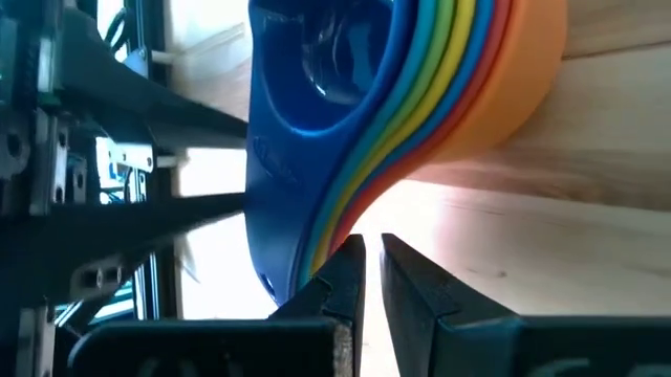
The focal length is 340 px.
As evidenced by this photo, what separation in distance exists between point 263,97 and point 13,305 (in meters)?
0.09

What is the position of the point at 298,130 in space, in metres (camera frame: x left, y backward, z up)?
(0.012, -0.092, 0.016)

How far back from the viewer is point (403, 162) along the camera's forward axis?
0.09 meters

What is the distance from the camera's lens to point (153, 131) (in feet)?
0.43

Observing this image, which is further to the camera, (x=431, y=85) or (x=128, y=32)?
(x=128, y=32)

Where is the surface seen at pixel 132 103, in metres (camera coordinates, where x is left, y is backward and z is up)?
(0.073, -0.118, 0.030)

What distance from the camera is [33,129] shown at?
105 millimetres

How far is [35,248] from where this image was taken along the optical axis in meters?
0.10

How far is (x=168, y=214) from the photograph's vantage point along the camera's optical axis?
0.12 meters

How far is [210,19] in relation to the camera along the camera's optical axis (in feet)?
0.92

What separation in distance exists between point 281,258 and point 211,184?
0.740ft

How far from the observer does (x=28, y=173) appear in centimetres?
10.4

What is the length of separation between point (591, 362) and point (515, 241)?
93 mm

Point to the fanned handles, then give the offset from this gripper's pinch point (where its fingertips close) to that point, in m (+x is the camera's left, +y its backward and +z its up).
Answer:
[319,246], offset (0.017, 0.011, 0.002)

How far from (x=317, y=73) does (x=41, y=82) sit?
0.287ft

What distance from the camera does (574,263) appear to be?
0.11 metres

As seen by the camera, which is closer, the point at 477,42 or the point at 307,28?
the point at 477,42
